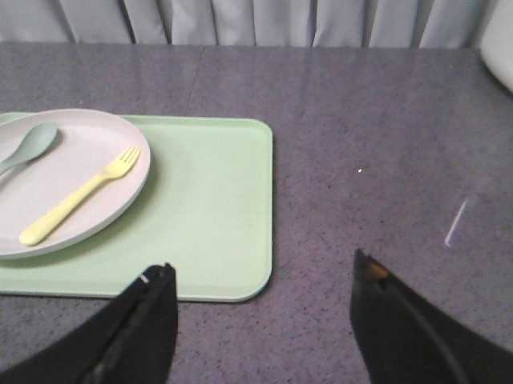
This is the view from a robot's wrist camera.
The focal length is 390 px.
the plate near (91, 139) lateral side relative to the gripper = left
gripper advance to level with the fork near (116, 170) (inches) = 13.0
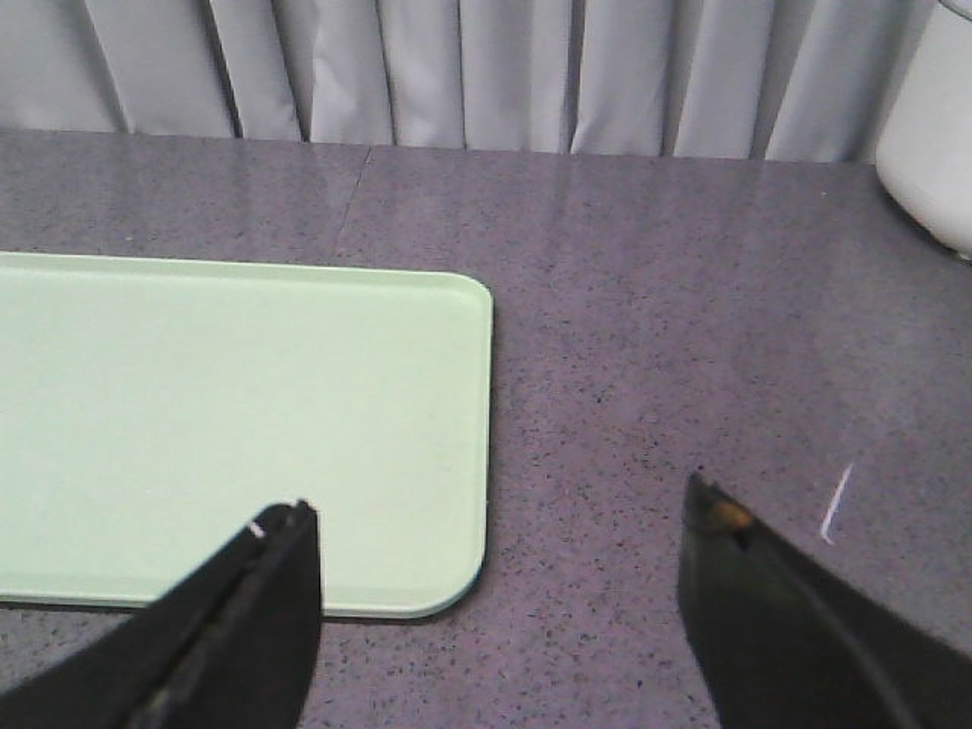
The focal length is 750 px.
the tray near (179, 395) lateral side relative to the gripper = left
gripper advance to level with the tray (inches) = 11.4
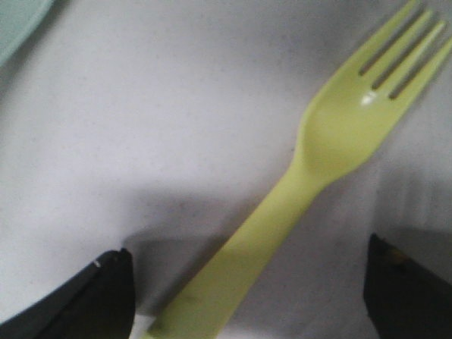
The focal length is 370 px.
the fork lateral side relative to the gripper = right
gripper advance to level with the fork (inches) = 0.6
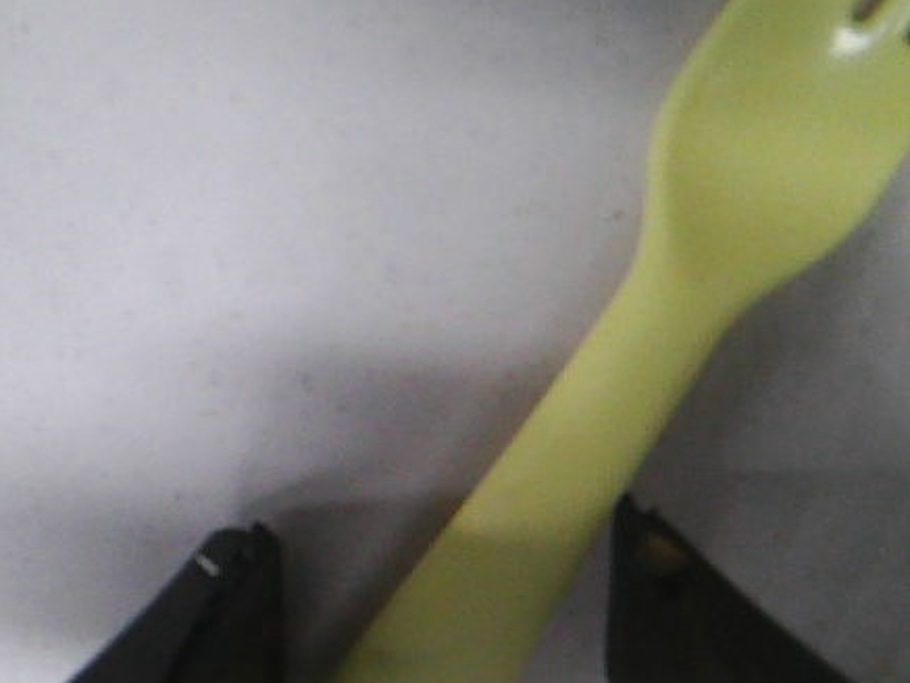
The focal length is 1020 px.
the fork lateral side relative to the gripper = right
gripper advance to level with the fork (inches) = 0.4
